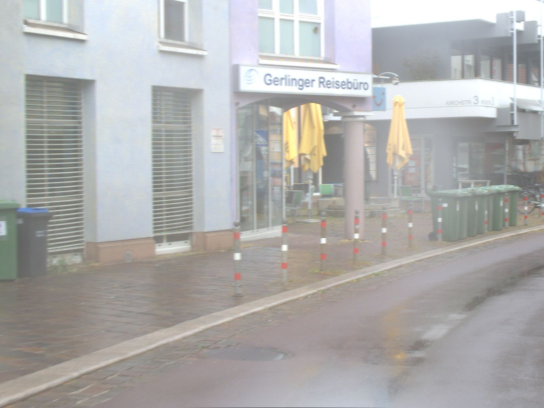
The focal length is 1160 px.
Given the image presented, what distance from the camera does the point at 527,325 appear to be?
12.1 meters

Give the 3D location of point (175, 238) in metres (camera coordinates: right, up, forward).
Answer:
(-1.64, -0.59, 19.91)

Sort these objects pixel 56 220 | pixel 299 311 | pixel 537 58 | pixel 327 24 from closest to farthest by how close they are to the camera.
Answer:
pixel 299 311 → pixel 56 220 → pixel 327 24 → pixel 537 58

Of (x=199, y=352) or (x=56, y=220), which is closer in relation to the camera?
(x=199, y=352)

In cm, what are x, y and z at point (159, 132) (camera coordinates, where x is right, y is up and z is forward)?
(-183, 116, 1894)

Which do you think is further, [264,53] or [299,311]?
[264,53]

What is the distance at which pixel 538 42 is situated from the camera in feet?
150

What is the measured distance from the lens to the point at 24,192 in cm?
1626

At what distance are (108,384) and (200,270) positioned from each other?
8427mm

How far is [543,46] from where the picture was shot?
48737 mm

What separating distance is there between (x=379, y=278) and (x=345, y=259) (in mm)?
2089

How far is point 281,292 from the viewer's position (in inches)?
559

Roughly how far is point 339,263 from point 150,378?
10061 millimetres

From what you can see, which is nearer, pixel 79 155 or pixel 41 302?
pixel 41 302

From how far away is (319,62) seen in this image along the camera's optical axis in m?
22.6

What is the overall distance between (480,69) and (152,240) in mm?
30911

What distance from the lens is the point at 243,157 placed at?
70.5 feet

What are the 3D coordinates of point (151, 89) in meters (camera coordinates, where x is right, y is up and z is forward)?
(-1.93, 1.82, 18.71)

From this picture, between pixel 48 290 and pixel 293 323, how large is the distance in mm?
3741

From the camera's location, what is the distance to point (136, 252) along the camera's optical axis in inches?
724

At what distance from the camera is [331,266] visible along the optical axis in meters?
17.4

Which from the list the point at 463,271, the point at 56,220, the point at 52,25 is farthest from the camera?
the point at 463,271

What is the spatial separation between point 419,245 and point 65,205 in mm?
7848
